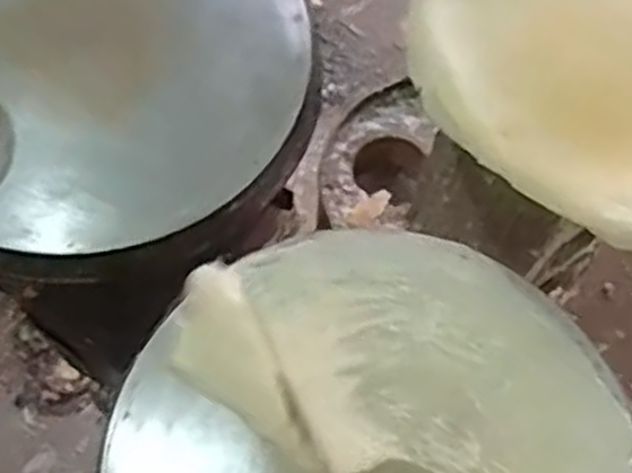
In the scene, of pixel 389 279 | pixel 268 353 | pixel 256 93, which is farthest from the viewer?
pixel 256 93

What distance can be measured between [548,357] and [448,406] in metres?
0.09

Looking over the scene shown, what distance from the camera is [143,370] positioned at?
634 mm

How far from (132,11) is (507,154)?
1.184ft

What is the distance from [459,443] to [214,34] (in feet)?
1.39

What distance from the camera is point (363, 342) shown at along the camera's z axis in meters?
0.64

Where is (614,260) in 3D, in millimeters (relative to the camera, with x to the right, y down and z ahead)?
(566, 47, 1613)

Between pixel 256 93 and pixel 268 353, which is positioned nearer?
pixel 268 353

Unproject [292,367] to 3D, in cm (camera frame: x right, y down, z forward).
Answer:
(-1.8, 9.8, 62.6)

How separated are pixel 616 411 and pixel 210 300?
318mm

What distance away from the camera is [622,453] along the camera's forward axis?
620 millimetres

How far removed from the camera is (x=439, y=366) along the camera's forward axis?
639 millimetres

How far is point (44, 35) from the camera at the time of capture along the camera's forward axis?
0.78 metres

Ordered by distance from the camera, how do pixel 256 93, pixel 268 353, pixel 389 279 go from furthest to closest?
pixel 256 93, pixel 389 279, pixel 268 353

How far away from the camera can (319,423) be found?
612 mm

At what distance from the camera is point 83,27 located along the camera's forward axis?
2.559 feet

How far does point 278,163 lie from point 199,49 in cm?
13.4

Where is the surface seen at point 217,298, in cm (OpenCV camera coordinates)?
(-7.3, 4.7, 62.8)

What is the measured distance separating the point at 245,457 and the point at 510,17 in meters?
0.45

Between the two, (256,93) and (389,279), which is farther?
(256,93)

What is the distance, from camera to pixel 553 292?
1.11 meters

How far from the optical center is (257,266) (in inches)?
26.57
